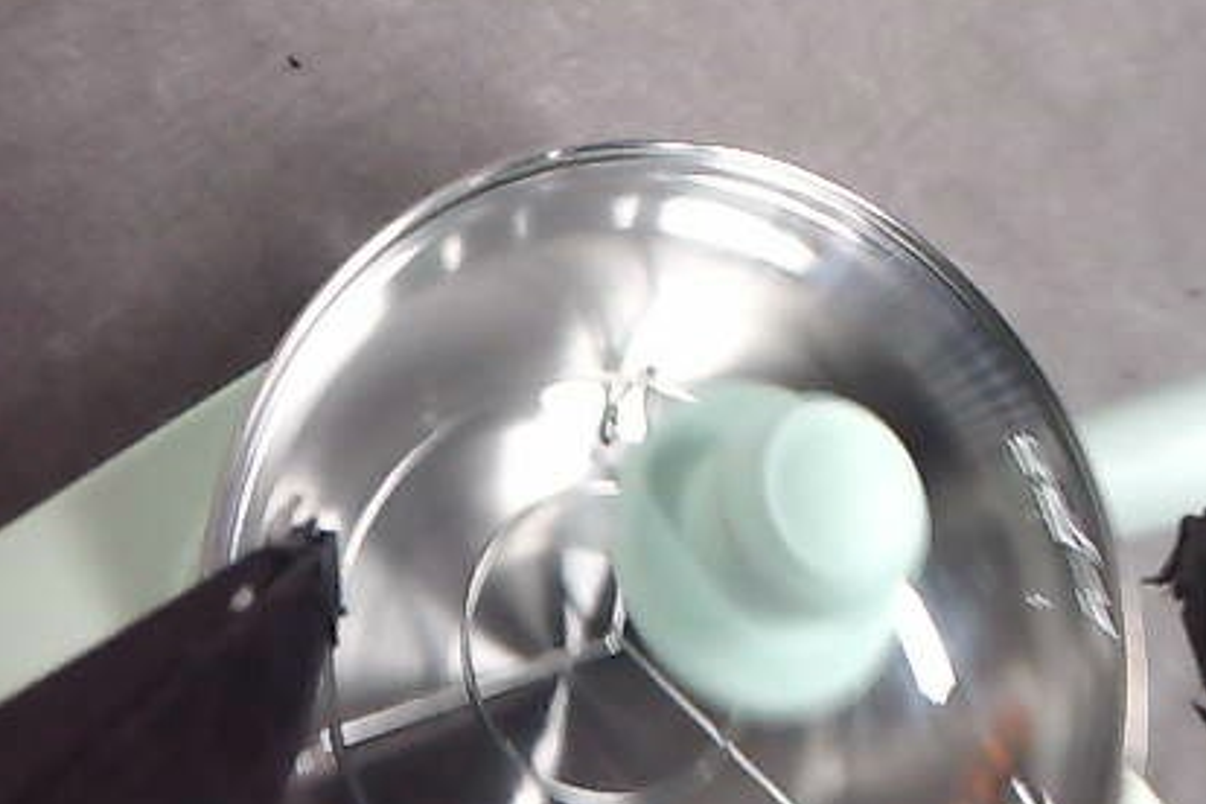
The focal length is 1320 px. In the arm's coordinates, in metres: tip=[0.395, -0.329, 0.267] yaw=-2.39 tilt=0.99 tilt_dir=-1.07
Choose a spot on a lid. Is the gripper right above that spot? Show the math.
Lid: pixel (601, 339)
Where the gripper would land: (521, 797)
Gap right in the image ≈ 0.004 m
Gap up in the image ≈ 0.076 m
Image right, in the arm's axes = (cos(yaw), sin(yaw)) = (cos(-2.39), sin(-2.39)) = (-0.731, -0.683)
Image up, in the arm's axes = (-sin(yaw), cos(yaw)) = (0.683, -0.731)
Move = gap right · image right + gap up · image up = 0.004 · (-0.731, -0.683) + 0.076 · (0.683, -0.731) = (0.049, -0.058) m
New position = tip + move = (0.395, -0.329) + (0.049, -0.058) = (0.444, -0.387) m
Length of the move = √(0.049² + (-0.058)²) = 0.076 m
Lined up (within 0.02 m)? 0.076 ≥ 0.02, so no
